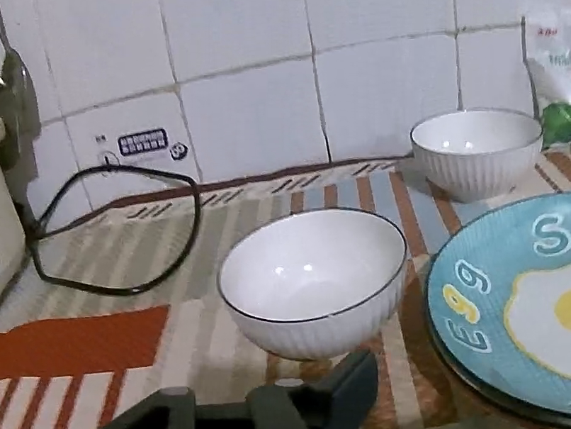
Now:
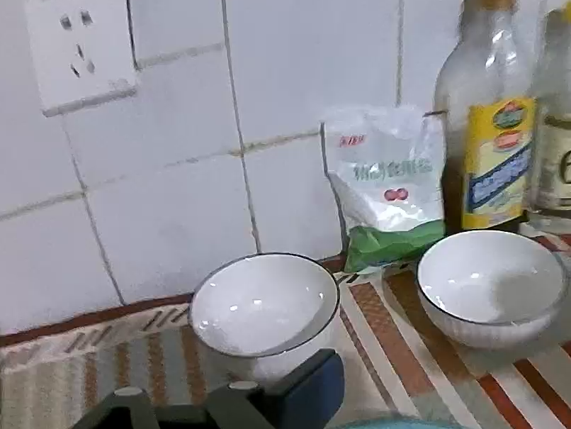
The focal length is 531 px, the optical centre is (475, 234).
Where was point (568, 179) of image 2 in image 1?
out of view
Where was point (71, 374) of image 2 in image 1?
[275, 210]
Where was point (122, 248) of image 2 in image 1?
[340, 108]
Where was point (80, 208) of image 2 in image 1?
[307, 68]
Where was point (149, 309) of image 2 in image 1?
[357, 163]
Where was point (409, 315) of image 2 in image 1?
out of view
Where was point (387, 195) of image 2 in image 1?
out of view
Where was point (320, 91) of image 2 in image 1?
out of view
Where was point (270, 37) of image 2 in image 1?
out of view
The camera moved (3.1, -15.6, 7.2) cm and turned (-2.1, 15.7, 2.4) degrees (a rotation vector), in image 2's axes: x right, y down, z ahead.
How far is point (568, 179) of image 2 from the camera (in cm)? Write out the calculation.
Same point in image 1: out of view, so can't triangulate
Estimated depth: about 53.9 cm
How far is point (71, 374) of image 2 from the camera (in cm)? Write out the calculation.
Same point in image 1: (275, 210)
Lens distortion: too large to triangulate
Estimated depth: about 34.7 cm
